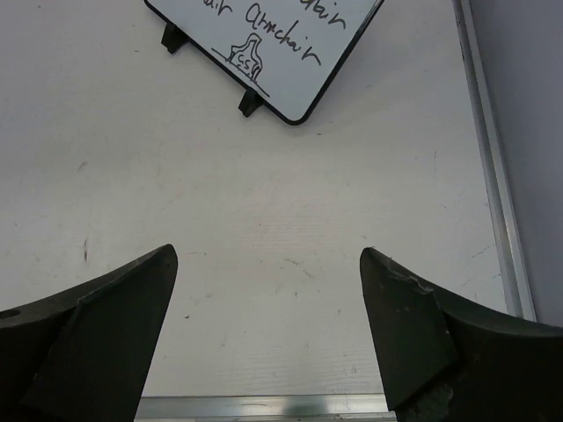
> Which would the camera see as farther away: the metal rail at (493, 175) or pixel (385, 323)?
the metal rail at (493, 175)
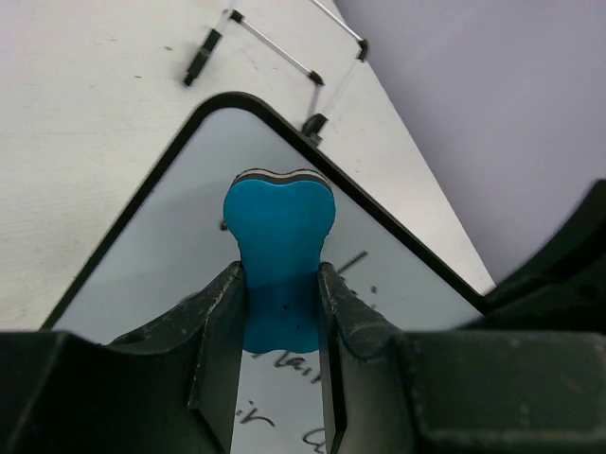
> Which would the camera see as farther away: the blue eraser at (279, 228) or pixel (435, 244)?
pixel (435, 244)
